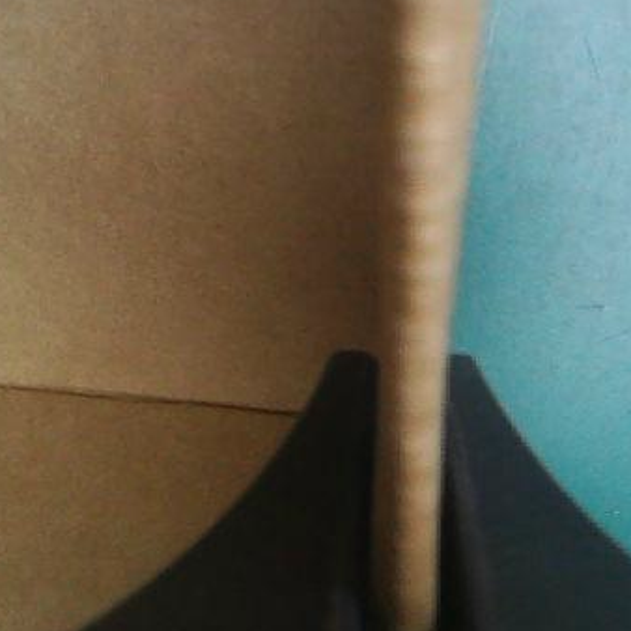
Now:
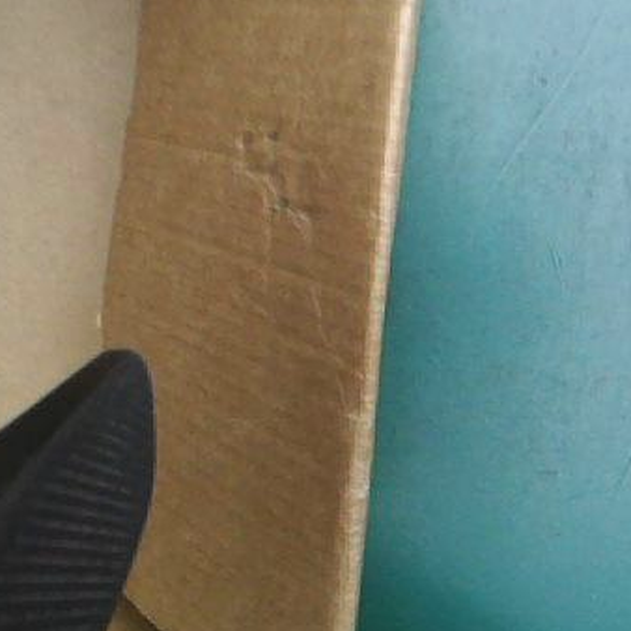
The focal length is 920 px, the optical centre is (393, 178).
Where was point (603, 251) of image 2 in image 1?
out of view
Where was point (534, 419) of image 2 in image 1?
[575, 247]
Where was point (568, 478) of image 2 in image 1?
[616, 312]
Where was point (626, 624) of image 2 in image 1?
out of view
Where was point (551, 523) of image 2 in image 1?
[598, 364]
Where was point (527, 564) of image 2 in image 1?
[572, 412]
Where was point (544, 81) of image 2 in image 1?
out of view
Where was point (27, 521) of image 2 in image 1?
on the gripper
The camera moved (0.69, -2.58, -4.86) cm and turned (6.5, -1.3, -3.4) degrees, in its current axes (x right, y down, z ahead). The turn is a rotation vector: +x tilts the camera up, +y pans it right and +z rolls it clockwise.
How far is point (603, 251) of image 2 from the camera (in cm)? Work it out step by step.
Same point in image 1: out of view, so can't triangulate
Estimated depth: about 28.0 cm
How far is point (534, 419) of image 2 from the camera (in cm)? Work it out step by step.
Same point in image 1: (575, 247)
Lens distortion: small
With the camera's turn undone = (575, 247) rotated by (-6.5, 1.3, 3.4) degrees = (592, 365)
Parallax in x = 592 - 534 = 58 px
Pixels from centre = 592 - 393 = 199 px
Depth = (focal length * move right - pixels from centre * move ahead) / parallax = (920 * 0.69 - 199 * (-4.86)) / 58 = (634.8 - (-967.14)) / 58 = 1601.94 / 58 = 27.6 cm
